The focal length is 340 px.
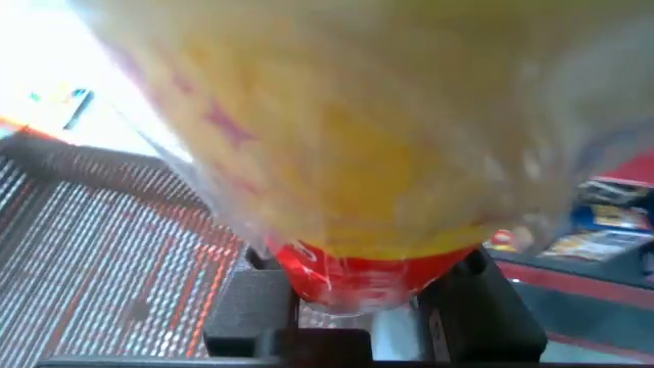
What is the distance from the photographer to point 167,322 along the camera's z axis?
15.30 inches

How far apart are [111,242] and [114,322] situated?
10.1 centimetres

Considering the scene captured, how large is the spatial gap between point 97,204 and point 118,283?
0.118 m

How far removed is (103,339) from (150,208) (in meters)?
0.165

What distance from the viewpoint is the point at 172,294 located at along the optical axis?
401mm

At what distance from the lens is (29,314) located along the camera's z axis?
40.4 centimetres

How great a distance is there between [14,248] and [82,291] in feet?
0.390

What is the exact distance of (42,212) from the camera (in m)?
0.452

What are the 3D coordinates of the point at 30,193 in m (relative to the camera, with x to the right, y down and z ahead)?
(-0.412, 0.007, 0.460)

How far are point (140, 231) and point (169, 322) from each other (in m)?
0.127

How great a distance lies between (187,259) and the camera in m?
0.418

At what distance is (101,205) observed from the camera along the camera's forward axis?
0.453 metres

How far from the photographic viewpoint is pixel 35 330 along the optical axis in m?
0.396

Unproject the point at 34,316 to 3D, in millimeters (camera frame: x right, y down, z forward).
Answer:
(-356, 156, 403)

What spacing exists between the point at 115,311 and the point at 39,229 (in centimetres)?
16.7

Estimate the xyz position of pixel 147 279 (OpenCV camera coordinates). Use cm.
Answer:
(-22.2, 11.3, 41.1)

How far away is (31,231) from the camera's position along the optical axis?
443 mm

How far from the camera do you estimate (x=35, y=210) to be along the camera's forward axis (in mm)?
453
